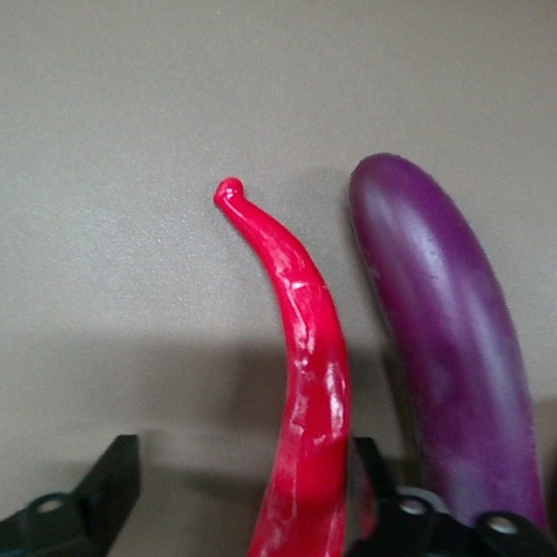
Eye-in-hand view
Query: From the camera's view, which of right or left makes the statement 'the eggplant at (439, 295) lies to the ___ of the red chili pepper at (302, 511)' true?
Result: right
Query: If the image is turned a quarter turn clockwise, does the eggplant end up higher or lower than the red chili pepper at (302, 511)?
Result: lower
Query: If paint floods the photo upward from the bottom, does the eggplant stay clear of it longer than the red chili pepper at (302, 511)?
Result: yes
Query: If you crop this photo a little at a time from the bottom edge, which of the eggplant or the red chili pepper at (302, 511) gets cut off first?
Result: the red chili pepper
